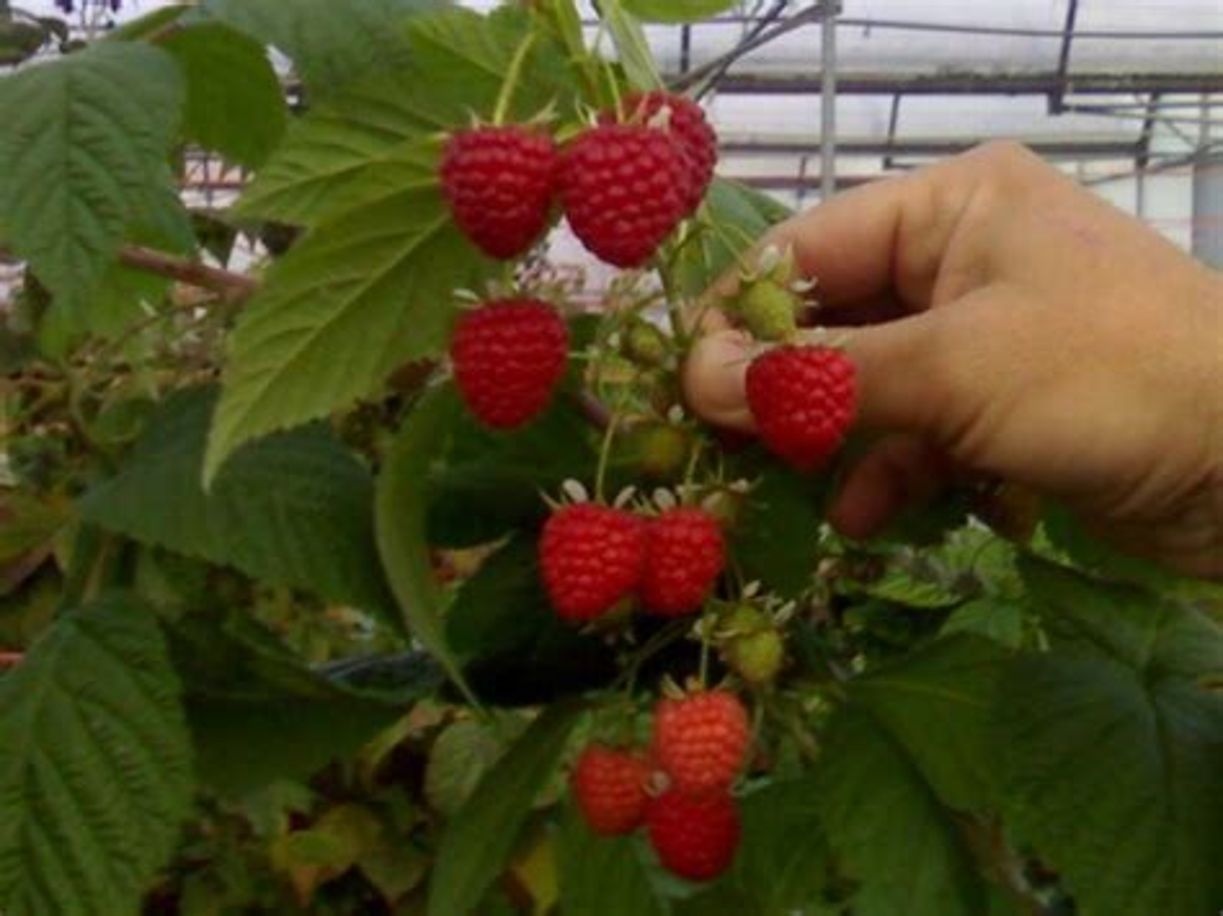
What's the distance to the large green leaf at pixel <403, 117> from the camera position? ~665 mm
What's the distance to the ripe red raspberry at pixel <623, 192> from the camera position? ~591 mm
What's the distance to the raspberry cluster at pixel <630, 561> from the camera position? ~641 mm
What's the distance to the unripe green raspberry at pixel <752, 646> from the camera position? ~667 mm
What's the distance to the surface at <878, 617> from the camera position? ~952 mm
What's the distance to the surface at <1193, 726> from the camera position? ~710 mm
